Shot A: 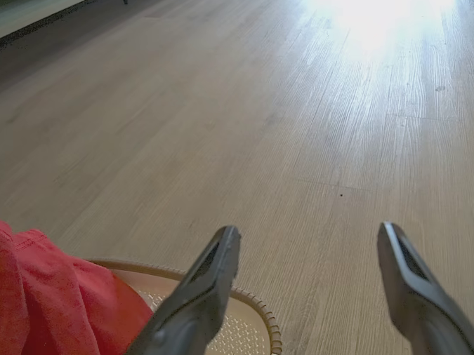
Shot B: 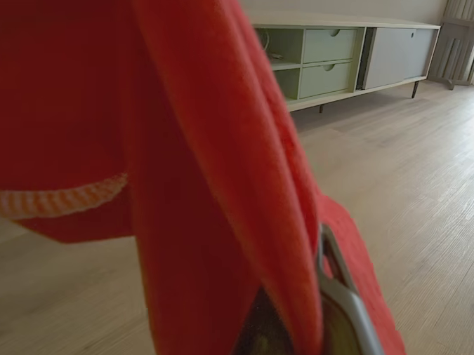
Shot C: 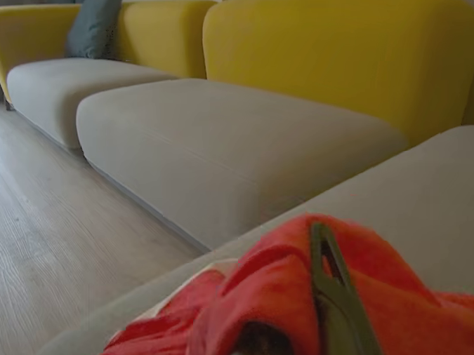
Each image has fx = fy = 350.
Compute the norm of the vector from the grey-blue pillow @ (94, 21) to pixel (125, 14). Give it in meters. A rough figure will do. 0.22 m.
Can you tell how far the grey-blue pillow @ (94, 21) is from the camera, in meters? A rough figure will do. 2.23 m.
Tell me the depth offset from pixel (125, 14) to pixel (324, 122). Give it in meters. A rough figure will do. -1.29 m.
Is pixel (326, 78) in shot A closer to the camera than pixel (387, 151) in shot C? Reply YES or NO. NO.
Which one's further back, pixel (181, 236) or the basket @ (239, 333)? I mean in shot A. Pixel (181, 236).
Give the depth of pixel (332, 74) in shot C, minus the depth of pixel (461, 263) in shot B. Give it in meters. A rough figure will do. 0.26 m.
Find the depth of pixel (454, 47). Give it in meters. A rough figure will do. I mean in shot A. 1.12 m.
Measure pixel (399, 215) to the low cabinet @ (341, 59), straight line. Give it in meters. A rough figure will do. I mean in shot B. 0.92 m.
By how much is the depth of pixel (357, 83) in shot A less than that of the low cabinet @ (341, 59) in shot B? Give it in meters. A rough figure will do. 0.67 m.
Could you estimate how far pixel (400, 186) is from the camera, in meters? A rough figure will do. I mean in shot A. 0.66 m.
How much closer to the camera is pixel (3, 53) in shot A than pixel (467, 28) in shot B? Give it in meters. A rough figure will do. 1.14 m.
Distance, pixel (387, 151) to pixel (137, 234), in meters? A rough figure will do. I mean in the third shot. 0.79 m.
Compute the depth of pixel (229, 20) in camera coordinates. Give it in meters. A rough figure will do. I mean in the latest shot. 1.48 m.
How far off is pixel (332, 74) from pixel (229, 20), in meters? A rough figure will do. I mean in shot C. 0.57 m.
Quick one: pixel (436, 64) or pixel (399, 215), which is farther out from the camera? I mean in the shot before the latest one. Pixel (436, 64).
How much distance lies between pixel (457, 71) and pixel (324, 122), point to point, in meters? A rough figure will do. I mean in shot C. 0.53 m.
